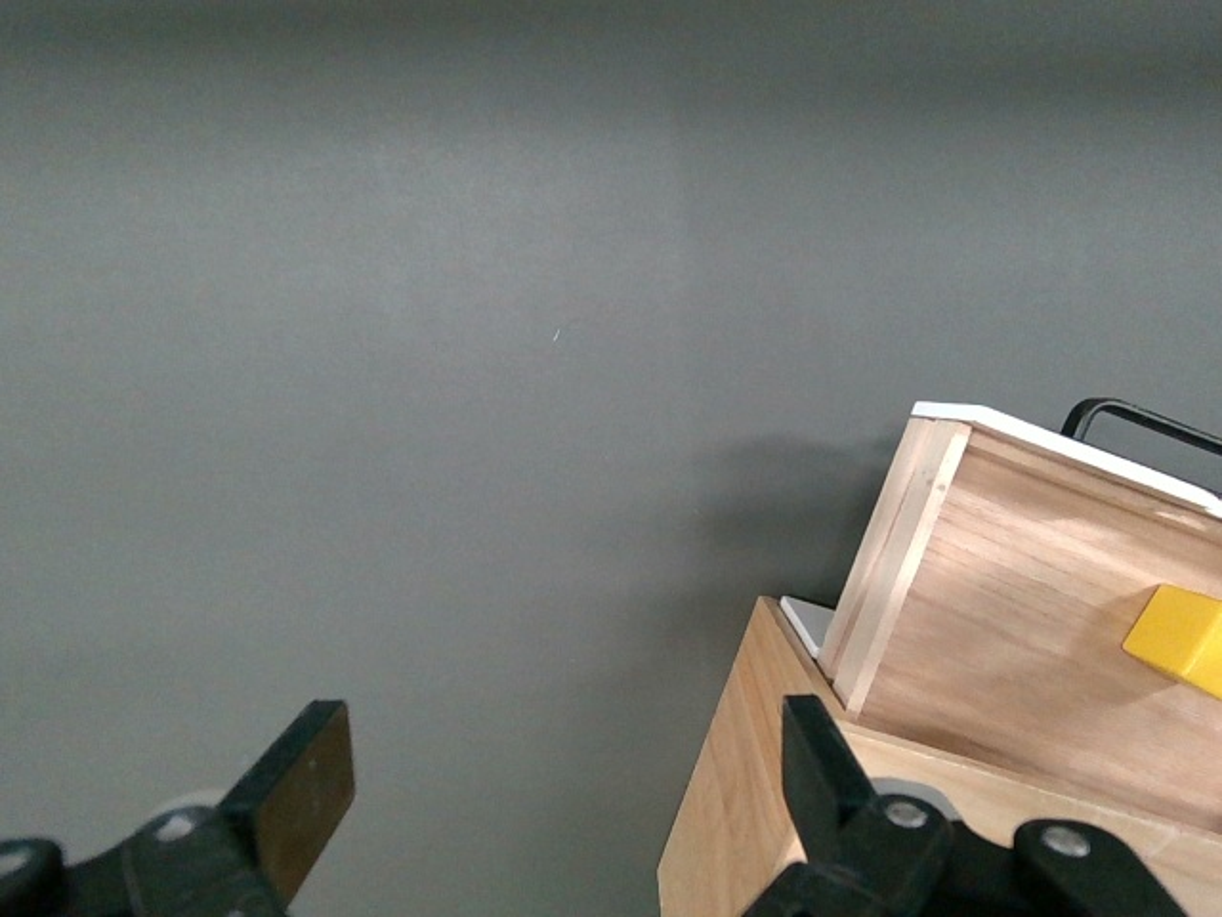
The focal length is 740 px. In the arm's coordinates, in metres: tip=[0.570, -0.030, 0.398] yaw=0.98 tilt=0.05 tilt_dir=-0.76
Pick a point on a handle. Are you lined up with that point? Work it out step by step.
Handle: pixel (1089, 409)
Going straight down, the gripper lands at: (608, 476)
Offset right in the picture ~ 0.275 m
Offset up in the picture ~ 0.053 m
Picture right, in the arm's axes = (cos(yaw), sin(yaw)) = (cos(0.98), sin(0.98)) = (0.557, 0.830)
Picture up, in the arm's axes = (-sin(yaw), cos(yaw)) = (-0.830, 0.557)
Move = offset right * picture right + offset up * picture up = 0.275 * (0.557, 0.830) + 0.053 * (-0.830, 0.557) = (0.109, 0.258) m
Target = tip + move = (0.570, -0.030) + (0.109, 0.258) = (0.679, 0.228) m
Length of the move = sqrt(0.109**2 + 0.258**2) = 0.280 m
Lined up (within 0.02 m)? 0.280 >= 0.02, so no
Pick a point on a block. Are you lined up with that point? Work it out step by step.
Block: pixel (1173, 639)
Going straight down, the gripper lands at: (608, 476)
Offset right in the picture ~ 0.326 m
Offset up in the picture ~ -0.078 m
Picture right, in the arm's axes = (cos(yaw), sin(yaw)) = (cos(0.98), sin(0.98)) = (0.557, 0.830)
Picture up, in the arm's axes = (-sin(yaw), cos(yaw)) = (-0.830, 0.557)
Move = offset right * picture right + offset up * picture up = 0.326 * (0.557, 0.830) + (-0.078) * (-0.830, 0.557) = (0.246, 0.227) m
Target = tip + move = (0.570, -0.030) + (0.246, 0.227) = (0.816, 0.197) m
Length of the move = sqrt(0.246**2 + 0.227**2) = 0.335 m
Lined up (within 0.02 m)? 0.335 >= 0.02, so no
